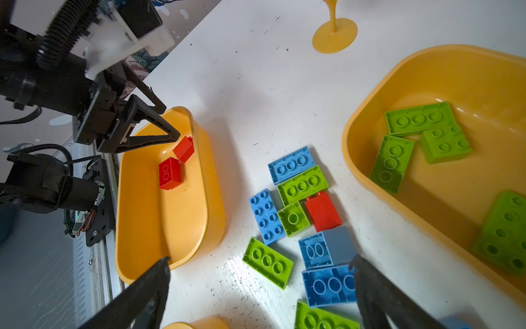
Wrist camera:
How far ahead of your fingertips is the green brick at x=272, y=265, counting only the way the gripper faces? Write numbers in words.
Nine centimetres
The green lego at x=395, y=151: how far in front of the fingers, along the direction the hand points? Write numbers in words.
Fourteen centimetres
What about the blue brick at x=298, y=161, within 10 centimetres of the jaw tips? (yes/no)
No
